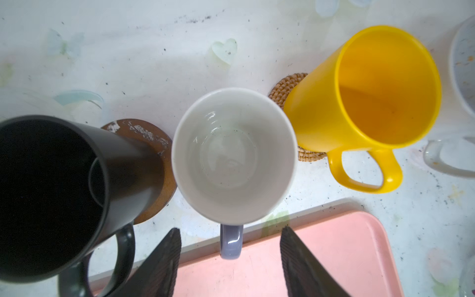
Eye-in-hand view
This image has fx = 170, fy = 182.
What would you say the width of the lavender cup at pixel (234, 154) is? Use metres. 0.085
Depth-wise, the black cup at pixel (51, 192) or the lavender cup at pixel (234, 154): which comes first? black cup
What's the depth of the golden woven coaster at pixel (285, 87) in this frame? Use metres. 0.216
